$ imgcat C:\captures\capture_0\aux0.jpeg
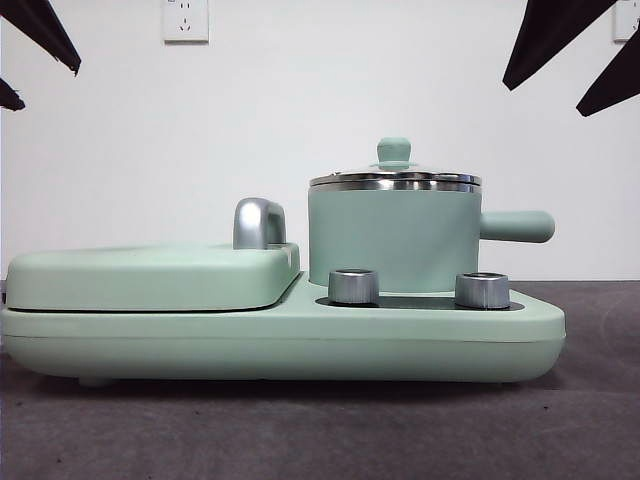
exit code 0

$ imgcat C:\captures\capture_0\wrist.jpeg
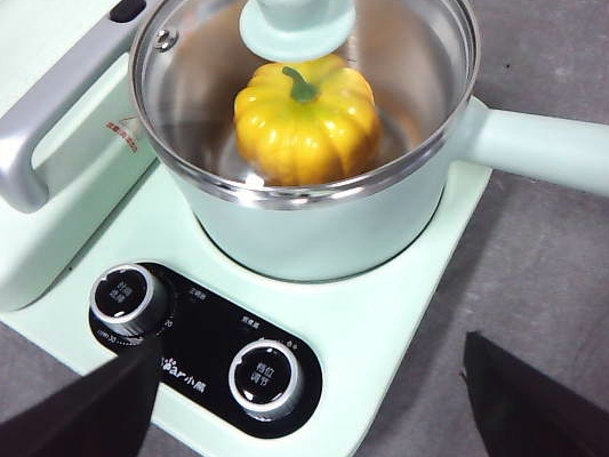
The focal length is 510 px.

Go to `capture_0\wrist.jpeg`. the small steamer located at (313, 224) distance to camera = 0.22 meters
